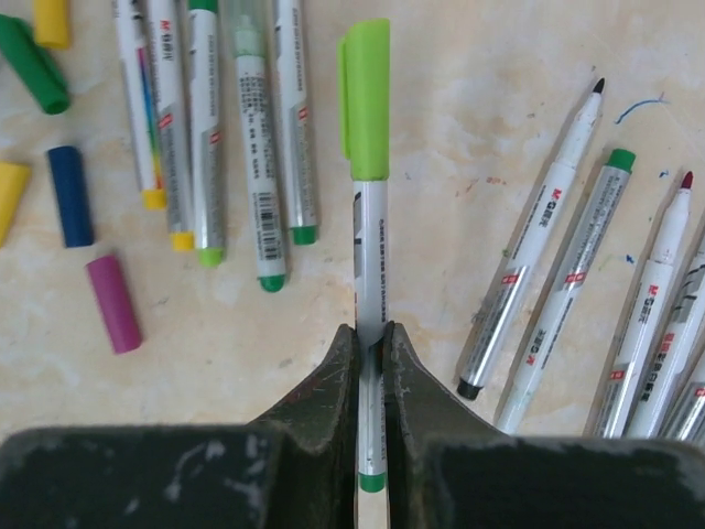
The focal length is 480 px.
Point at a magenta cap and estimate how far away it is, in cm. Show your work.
Location: (105, 270)
Endpoints: (100, 258), (130, 351)
Apparent size = √((130 - 100)² + (351 - 258)²) = 98 px
Physical size ≈ 4.1 cm
Distance = focal length · physical size / apparent size = 480 · 4.1 / 98 = 20.1 cm
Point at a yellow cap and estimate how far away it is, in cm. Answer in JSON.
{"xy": [10, 175], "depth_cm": 19.7}
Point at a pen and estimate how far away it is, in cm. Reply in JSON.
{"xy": [559, 179], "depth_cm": 18.0}
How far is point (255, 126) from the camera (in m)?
0.185
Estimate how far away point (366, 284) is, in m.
0.135
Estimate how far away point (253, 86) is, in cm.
18.4
